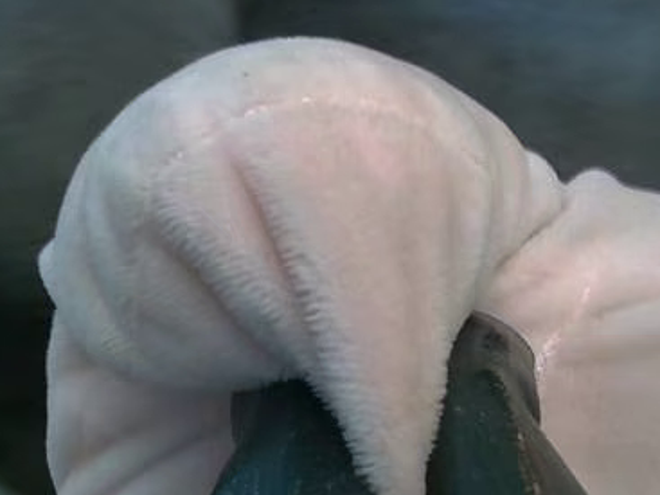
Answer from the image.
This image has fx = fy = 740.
the spot at pixel <142, 150> z distance from camera ... 0.072m
the spot at pixel <500, 141> vs the spot at pixel <236, 281> nearer ... the spot at pixel <236, 281>
the spot at pixel <234, 92> camera range ... 0.073m
the spot at pixel <177, 375> z-depth ... 0.079m
which nearer the spot at pixel <63, 299> vs the spot at pixel <175, 215> ... the spot at pixel <175, 215>
the spot at pixel <236, 281>–the spot at pixel <63, 299> distance ... 0.034m
